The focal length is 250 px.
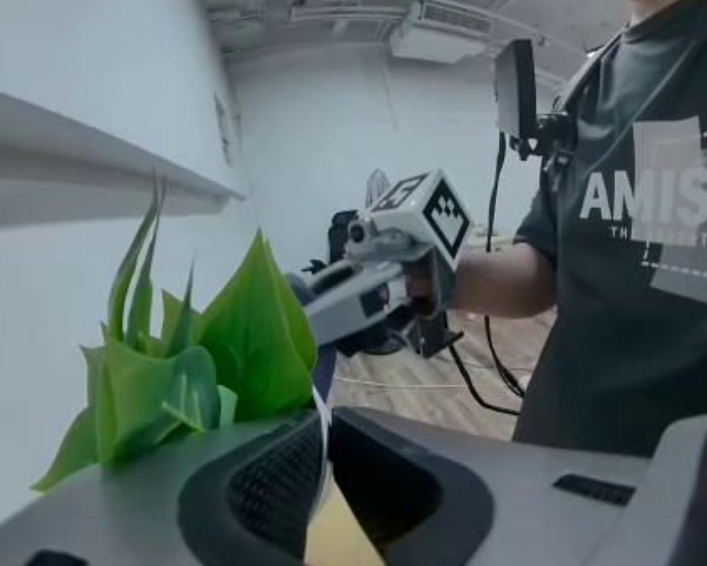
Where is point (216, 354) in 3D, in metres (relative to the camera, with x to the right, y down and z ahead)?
(-0.059, 0.031, 0.098)

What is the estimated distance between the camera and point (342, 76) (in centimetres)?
227.8

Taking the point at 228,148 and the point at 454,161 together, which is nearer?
the point at 228,148

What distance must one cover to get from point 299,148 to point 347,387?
2.291 m

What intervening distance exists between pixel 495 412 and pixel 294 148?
2807 millimetres

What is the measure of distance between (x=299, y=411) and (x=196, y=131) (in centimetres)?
140.3

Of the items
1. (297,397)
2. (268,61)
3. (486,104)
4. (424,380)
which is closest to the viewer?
(297,397)

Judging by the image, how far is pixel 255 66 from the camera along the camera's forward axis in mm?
2063

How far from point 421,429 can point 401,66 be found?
3.432 m

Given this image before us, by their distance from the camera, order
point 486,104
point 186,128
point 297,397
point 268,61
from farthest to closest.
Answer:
1. point 486,104
2. point 268,61
3. point 186,128
4. point 297,397

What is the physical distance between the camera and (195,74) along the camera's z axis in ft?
3.233

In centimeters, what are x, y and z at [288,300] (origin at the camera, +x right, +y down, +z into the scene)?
(-2.7, 0.7, 10.3)

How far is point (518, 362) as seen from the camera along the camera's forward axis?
171.8cm

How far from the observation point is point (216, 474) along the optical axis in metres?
0.050

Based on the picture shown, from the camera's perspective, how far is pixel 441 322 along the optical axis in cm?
22.1

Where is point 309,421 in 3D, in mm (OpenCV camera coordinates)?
(-16, 54, 90)

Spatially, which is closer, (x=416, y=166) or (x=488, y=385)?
(x=488, y=385)

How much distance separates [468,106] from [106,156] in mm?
3486

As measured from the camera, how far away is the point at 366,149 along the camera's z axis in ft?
8.247

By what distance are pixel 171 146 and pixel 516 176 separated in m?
3.481

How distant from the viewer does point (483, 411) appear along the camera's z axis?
1399 mm

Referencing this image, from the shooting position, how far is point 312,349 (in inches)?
4.18
